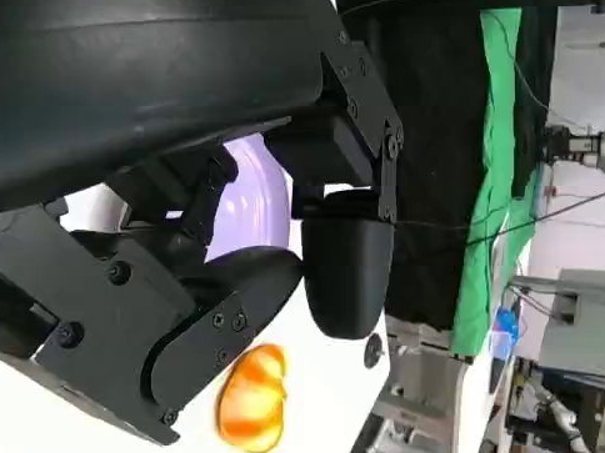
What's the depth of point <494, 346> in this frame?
1273 mm
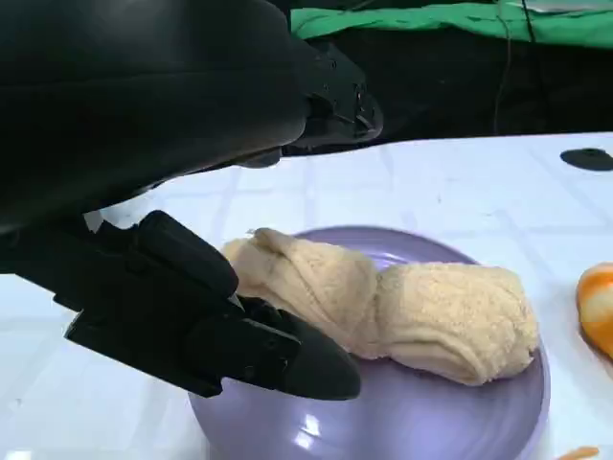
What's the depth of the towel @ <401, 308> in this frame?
192 mm
